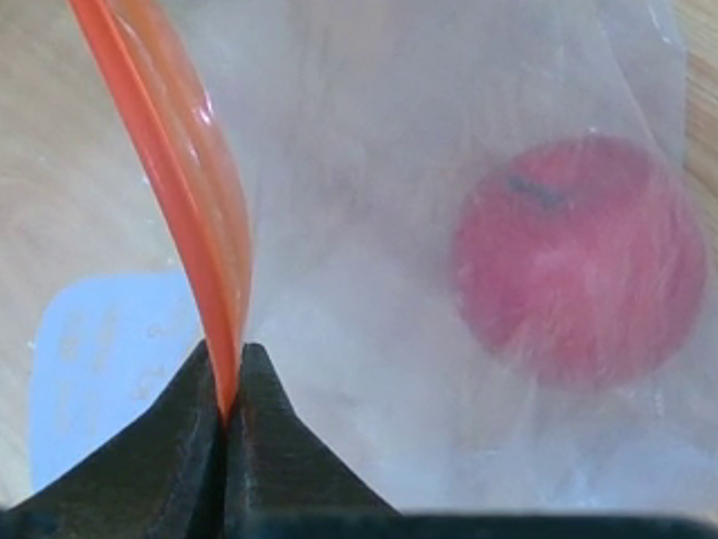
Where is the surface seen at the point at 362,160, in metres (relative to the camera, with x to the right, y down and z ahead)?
(0.001, -0.042, 0.339)

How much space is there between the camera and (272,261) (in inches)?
13.33

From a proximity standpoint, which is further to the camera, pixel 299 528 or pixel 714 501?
pixel 714 501

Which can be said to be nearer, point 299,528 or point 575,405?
point 299,528

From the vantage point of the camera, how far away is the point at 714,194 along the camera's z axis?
0.331 metres

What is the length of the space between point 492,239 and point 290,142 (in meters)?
0.086

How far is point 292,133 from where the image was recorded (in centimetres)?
34.2

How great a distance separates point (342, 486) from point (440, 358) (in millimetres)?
249

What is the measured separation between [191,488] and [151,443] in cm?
1.4

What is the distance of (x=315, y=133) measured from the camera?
0.341 meters

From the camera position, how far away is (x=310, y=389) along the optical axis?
335 mm

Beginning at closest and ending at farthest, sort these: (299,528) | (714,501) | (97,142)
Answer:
1. (299,528)
2. (714,501)
3. (97,142)

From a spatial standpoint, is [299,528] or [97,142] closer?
[299,528]

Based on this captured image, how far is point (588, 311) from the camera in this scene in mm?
331

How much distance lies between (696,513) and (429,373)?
105 mm

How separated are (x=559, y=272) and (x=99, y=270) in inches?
7.01

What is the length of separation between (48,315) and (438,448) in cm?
16.2

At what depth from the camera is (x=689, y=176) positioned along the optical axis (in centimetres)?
33.2

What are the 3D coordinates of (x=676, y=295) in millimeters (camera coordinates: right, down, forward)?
(114, 9, 330)

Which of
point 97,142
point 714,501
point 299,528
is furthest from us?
point 97,142

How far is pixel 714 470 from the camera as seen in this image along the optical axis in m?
0.325

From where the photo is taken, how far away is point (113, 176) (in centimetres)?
34.5

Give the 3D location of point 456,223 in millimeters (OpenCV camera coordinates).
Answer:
(36, -18, 336)
